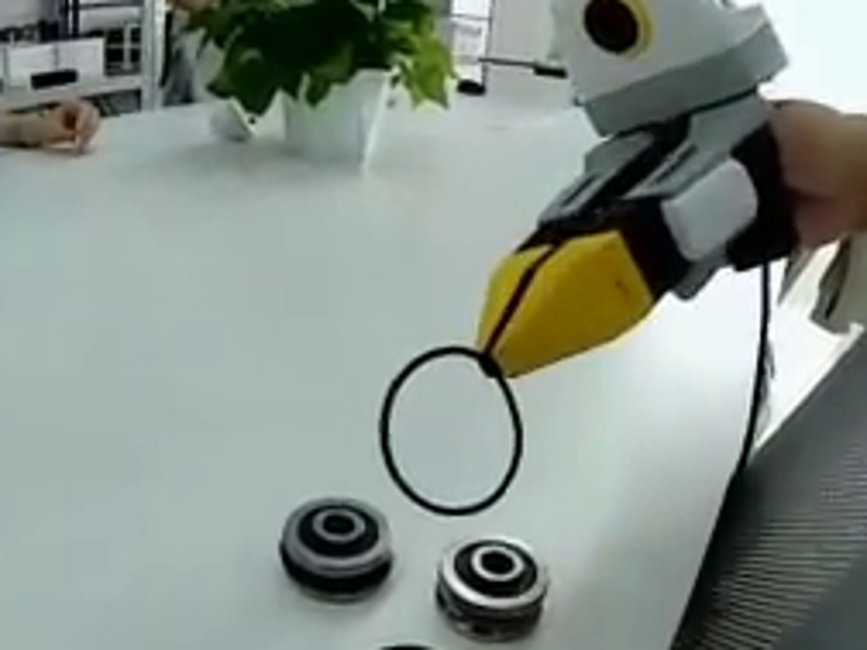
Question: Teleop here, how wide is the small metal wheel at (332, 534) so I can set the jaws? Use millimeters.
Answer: roughly 42 mm

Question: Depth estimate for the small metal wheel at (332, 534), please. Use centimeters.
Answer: roughly 27.4 cm

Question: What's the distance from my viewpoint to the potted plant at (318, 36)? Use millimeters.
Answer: roughly 831 mm

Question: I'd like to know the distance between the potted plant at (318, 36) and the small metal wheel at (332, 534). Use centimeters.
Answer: roughly 75.5 cm

